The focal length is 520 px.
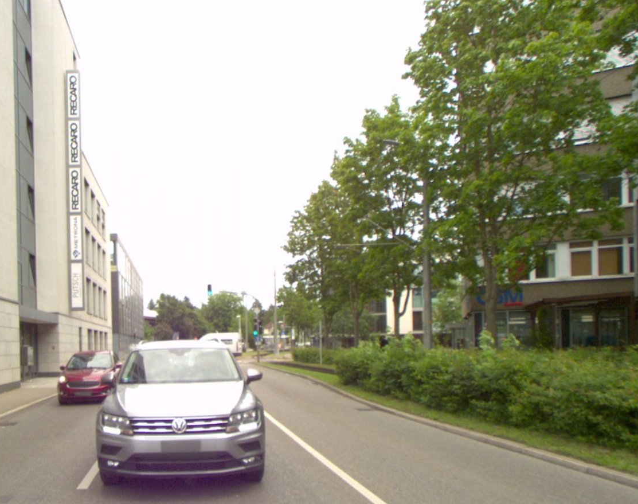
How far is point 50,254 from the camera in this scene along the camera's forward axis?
24.5m

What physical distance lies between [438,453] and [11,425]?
876 centimetres

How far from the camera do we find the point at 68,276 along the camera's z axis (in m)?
26.7

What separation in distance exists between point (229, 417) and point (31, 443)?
5.42 m

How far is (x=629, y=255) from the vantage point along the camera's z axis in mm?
29919

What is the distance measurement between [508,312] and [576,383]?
23084 millimetres

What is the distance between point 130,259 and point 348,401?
53768 mm

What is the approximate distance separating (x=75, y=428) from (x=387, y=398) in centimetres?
835

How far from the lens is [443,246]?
76.4 ft

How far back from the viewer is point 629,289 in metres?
29.5

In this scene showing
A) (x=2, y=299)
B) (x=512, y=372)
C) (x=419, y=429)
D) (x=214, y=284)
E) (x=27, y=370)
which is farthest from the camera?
(x=214, y=284)

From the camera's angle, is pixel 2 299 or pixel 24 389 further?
pixel 24 389

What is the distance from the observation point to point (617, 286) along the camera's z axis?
97.1 ft

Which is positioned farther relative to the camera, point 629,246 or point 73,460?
point 629,246

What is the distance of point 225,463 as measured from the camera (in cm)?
469

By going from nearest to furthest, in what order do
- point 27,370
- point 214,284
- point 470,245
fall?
1. point 27,370
2. point 470,245
3. point 214,284

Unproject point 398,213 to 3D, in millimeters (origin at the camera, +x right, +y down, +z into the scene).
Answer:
(3473, -1751, 28770)

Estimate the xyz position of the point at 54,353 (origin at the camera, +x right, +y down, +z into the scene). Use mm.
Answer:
(-13309, 4877, 23721)

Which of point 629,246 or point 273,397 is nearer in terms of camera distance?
point 273,397

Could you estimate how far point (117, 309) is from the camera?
50872 millimetres

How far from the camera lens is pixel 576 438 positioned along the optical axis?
26.4 feet

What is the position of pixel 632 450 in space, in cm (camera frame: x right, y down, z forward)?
(369, 250, 731)

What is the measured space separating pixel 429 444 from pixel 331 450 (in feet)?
6.33
